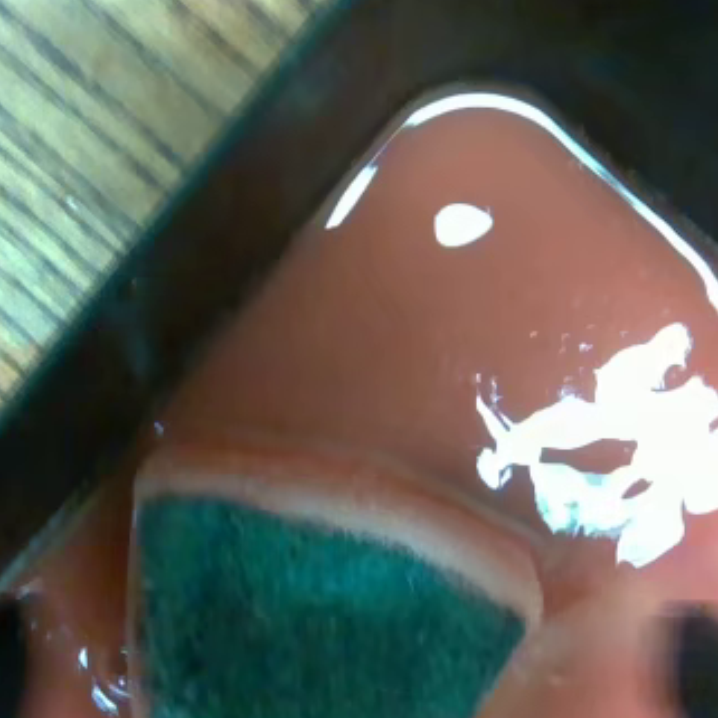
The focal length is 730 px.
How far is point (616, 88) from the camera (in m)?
0.107
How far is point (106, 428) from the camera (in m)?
0.108
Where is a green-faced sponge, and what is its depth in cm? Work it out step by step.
Location: (309, 631)
Endpoints: (130, 611), (540, 611)
Apparent span = 540 − 130 = 410 px
Physical span ≈ 5.9 cm
Depth = focal length × physical span ÷ apparent span = 730 × 5.9 ÷ 410 = 10.5 cm
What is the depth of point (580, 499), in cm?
11.0
